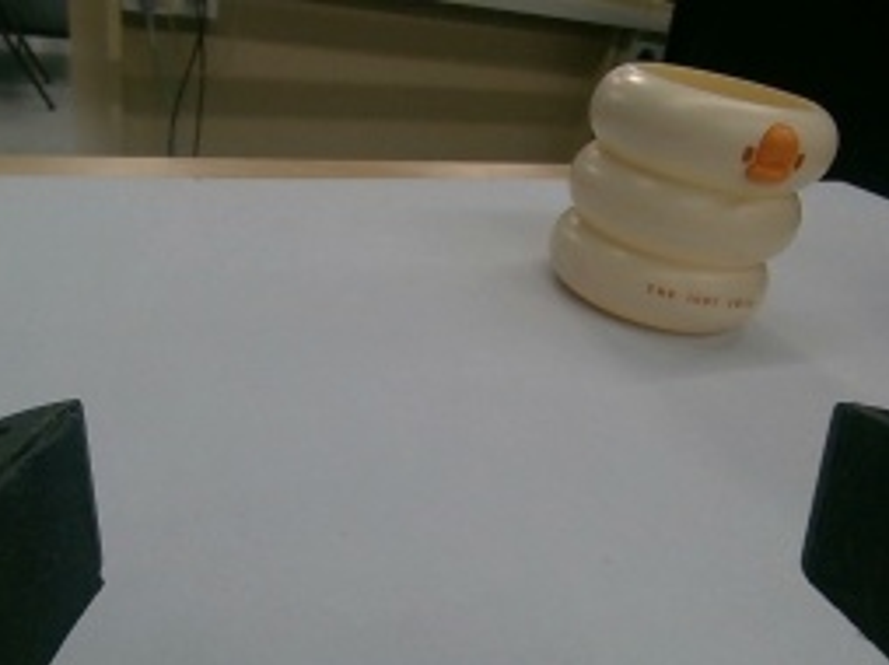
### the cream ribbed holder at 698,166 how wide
about 10.0 centimeters

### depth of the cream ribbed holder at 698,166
about 30.0 centimeters

